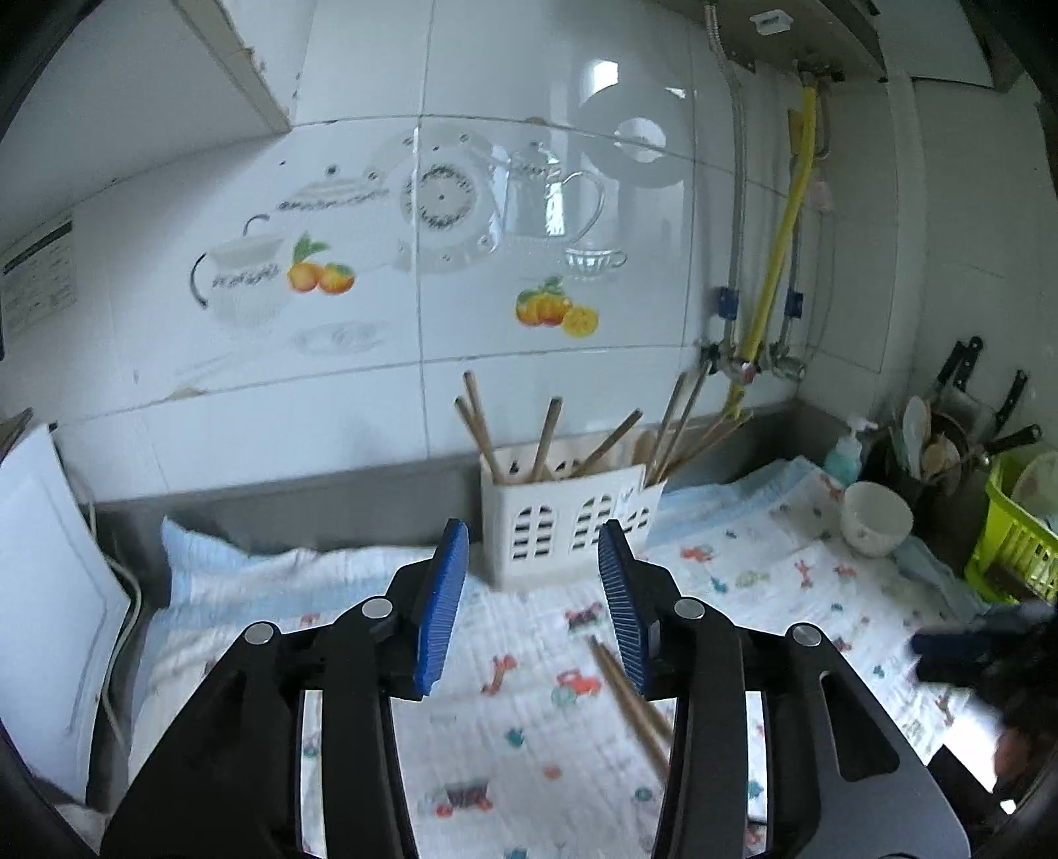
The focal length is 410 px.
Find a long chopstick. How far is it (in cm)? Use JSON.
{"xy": [475, 427], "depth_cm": 29.1}
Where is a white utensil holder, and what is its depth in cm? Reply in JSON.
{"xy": [541, 529], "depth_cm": 37.3}
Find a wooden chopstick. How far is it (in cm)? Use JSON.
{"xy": [615, 437], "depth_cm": 32.6}
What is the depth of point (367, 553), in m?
0.398
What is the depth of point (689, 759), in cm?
4.0
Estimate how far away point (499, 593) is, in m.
0.402
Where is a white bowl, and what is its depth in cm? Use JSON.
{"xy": [876, 517], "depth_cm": 44.3}
